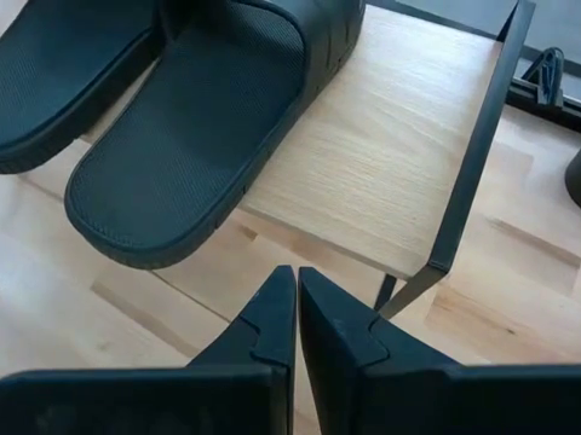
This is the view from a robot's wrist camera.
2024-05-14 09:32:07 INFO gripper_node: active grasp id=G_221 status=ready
Could you estimate how far the shelf near (x=390, y=157) is from the camera? Answer in centimetres. Just the number.
=> 25.4
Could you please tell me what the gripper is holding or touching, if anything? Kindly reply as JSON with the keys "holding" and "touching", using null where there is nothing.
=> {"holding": null, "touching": null}
Give an estimate of the distance between the spot at (x=195, y=96) and the spot at (x=355, y=184). Answer in centimetres. Just the number.
=> 11.4
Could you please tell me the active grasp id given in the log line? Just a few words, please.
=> G_221
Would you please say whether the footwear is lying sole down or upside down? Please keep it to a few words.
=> Sole down
Is it the spot at (x=219, y=179) or the spot at (x=522, y=297) that's closer to the camera?
=> spot at (x=219, y=179)
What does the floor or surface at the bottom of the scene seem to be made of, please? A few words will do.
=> Light-coloured wood
Next: the spot at (x=571, y=351) or the spot at (x=195, y=96), which is closer to the camera?
=> spot at (x=195, y=96)
